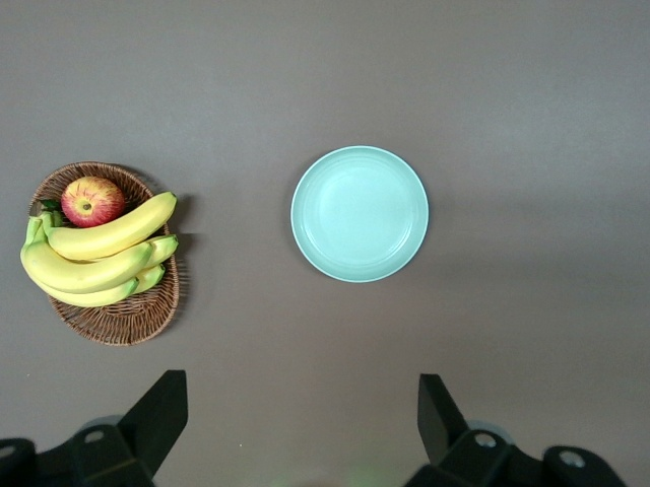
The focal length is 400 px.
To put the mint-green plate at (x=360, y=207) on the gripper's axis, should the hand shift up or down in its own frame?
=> Up
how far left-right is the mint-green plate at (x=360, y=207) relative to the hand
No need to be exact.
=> 57 millimetres right
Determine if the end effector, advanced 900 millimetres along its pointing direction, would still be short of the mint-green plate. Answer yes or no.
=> No
